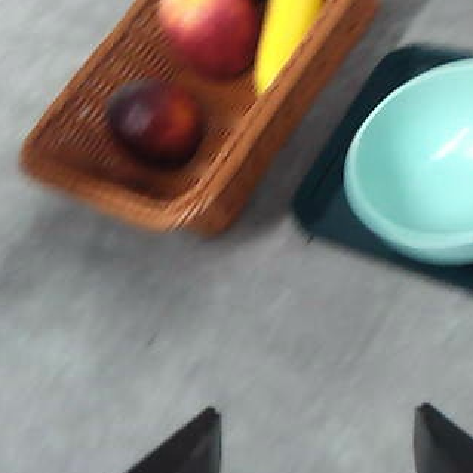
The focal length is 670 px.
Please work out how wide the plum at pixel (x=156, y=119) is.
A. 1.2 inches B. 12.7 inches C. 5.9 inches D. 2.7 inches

D.

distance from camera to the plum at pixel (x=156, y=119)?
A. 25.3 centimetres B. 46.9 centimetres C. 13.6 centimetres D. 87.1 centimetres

B.

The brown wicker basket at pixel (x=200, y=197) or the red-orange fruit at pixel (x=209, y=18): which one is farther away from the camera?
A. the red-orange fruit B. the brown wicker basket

A.

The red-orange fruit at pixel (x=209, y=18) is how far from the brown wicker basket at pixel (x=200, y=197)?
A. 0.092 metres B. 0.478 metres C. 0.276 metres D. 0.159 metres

D.

